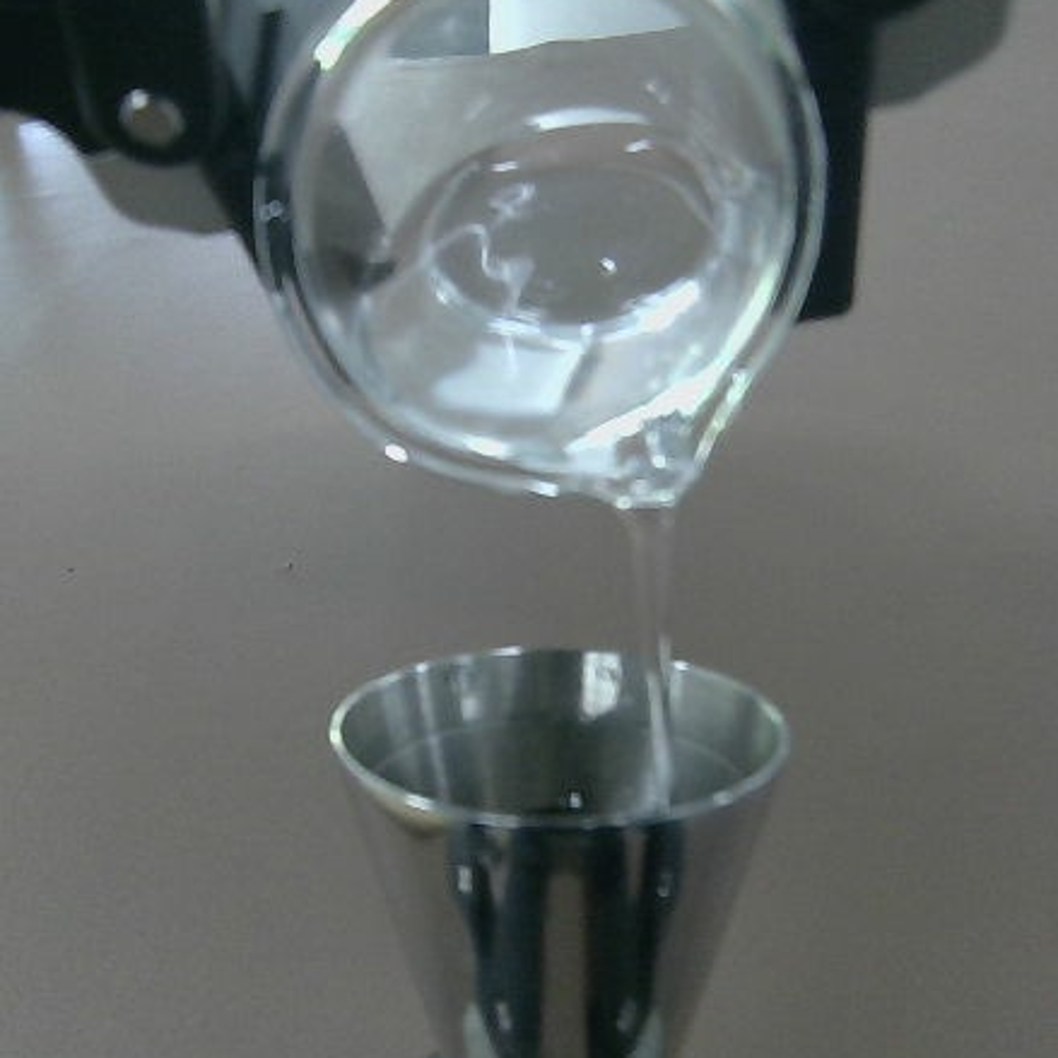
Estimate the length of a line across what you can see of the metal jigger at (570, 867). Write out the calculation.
Physical size ≈ 4.0 cm
Opposite edges: (377, 867), (743, 867)
Size in the image = 743 − 377 = 366 px
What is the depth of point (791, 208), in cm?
11.6
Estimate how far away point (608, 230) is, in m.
0.123
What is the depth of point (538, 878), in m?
0.110
